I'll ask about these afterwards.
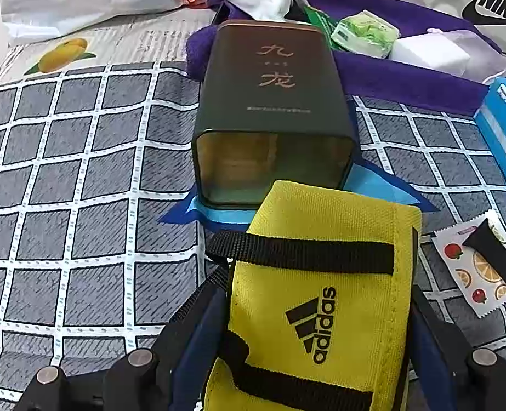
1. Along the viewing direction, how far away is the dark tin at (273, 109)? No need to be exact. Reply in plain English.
About 156 mm from the camera.
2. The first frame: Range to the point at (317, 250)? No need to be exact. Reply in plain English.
Maybe 109 mm.
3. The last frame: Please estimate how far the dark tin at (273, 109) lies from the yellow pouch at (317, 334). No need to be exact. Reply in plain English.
104 mm
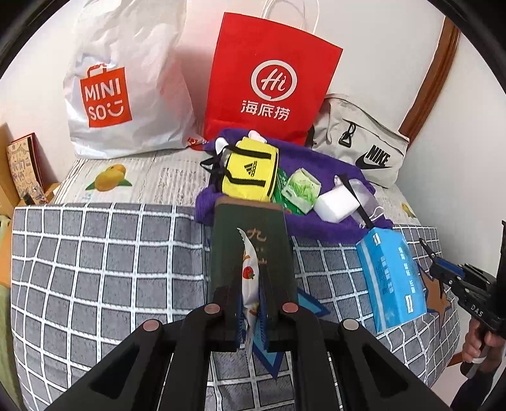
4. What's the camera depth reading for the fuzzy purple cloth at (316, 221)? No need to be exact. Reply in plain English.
Somewhere near 260 mm.
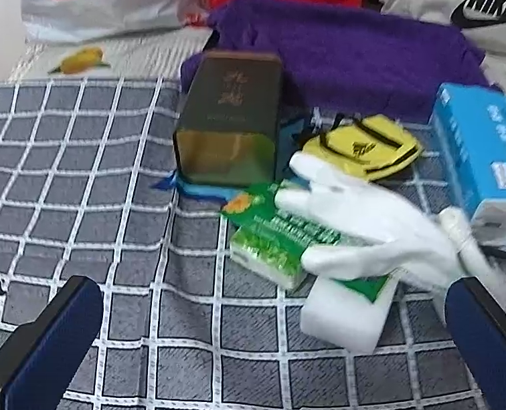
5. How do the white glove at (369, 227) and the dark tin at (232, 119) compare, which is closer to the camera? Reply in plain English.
I'd say the white glove.
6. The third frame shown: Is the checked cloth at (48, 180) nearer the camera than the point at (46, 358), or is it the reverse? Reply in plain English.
The point at (46, 358) sits closer.
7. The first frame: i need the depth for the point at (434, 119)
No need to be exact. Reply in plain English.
256 mm, roughly.
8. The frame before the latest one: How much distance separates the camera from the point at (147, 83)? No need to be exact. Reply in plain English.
Roughly 200 mm.
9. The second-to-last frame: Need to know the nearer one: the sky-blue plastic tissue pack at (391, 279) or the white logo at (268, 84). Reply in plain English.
The sky-blue plastic tissue pack is in front.
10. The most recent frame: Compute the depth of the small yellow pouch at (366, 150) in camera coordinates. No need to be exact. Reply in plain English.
349 mm or so.
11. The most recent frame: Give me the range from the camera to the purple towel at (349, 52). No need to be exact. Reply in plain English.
I'd say 493 mm.
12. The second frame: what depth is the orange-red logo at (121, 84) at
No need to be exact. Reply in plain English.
184 mm.
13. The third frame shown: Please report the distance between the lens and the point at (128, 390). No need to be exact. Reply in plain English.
Around 231 mm.
